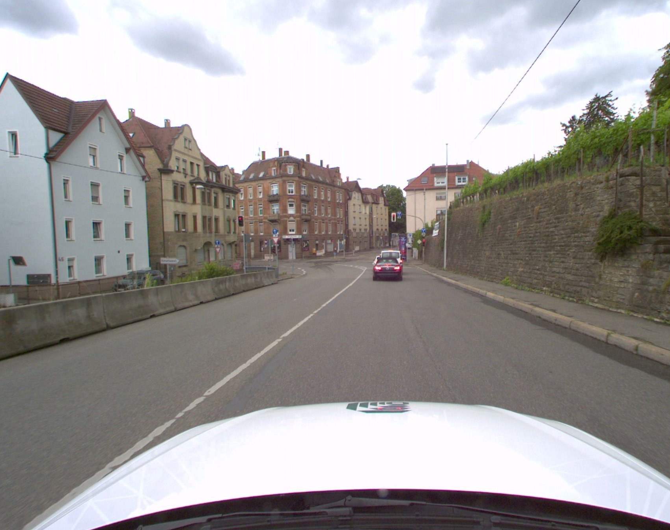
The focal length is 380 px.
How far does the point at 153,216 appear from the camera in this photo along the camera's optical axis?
41.4 m

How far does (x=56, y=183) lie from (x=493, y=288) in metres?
29.6

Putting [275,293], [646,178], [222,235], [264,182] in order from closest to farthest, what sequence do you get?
[646,178]
[275,293]
[222,235]
[264,182]

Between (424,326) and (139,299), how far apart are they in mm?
7864

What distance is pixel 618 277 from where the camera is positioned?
27.1 feet

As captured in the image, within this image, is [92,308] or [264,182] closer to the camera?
[92,308]

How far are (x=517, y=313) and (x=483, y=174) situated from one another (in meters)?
19.0

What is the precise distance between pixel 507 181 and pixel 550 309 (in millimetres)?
14278

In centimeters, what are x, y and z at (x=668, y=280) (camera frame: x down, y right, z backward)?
(30, 639, -671)

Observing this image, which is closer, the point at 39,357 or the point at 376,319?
the point at 39,357

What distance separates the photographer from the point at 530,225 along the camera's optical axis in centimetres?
1412

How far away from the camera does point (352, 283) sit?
21.0 metres

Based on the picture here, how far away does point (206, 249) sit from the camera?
48.9 metres

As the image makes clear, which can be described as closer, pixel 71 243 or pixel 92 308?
pixel 92 308

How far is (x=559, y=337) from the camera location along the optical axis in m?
6.71

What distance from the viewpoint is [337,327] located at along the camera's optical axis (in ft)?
26.4

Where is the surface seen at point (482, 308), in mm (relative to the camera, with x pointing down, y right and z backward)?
(1225, 4285, -10646)

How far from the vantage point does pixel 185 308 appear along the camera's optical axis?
1272 cm

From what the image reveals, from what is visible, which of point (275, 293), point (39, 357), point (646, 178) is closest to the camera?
point (39, 357)

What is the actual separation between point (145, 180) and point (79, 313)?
31.9 metres

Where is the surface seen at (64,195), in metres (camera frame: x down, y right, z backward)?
(-4.93, -19.12, -29.39)

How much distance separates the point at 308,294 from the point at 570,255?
31.0 ft

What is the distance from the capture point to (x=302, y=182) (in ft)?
241
